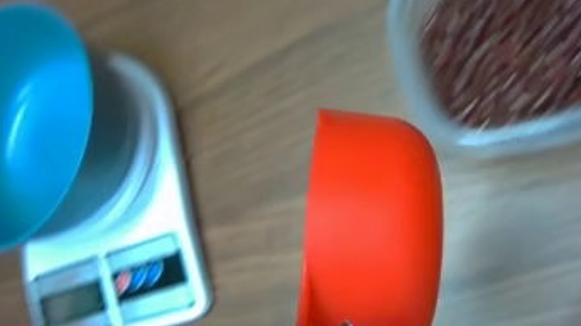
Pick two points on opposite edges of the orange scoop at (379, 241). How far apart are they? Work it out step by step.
Physical size ~ 2.8 cm
Edge pixels: (306, 236), (441, 247)
Apparent size = sqrt((441 - 306)**2 + (247 - 236)**2) = 135 px
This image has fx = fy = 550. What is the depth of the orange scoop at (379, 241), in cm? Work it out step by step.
Distance = focal length * physical size / apparent size = 550 * 2.8 / 135 = 11.4 cm
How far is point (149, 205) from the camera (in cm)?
39.7
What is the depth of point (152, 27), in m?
0.45
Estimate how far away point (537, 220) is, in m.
0.32
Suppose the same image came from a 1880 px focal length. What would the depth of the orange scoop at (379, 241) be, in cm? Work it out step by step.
Distance = focal length * physical size / apparent size = 1880 * 2.8 / 135 = 39.0 cm
